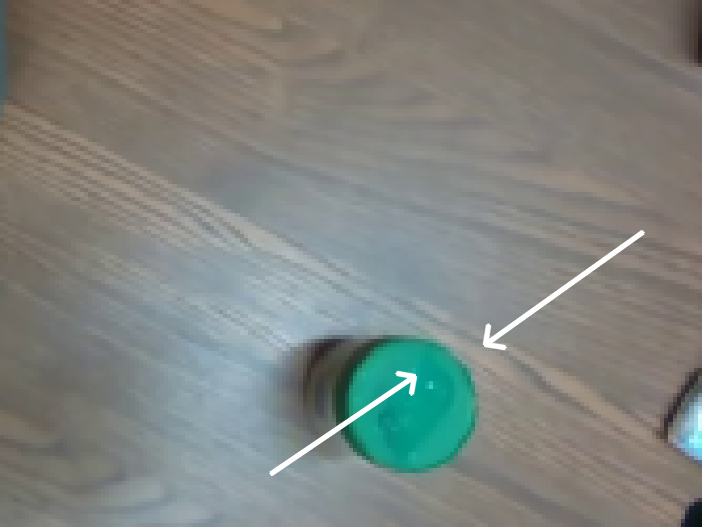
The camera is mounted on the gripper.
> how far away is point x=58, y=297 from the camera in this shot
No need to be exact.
44 centimetres
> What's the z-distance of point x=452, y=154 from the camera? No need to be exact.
52 centimetres
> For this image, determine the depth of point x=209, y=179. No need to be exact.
48 centimetres
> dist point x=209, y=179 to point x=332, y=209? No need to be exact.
8 centimetres
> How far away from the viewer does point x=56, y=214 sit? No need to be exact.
45 centimetres
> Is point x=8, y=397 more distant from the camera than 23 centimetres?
Yes
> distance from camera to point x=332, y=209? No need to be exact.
50 centimetres
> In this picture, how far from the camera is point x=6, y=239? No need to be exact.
44 centimetres
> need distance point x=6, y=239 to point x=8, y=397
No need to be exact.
9 centimetres
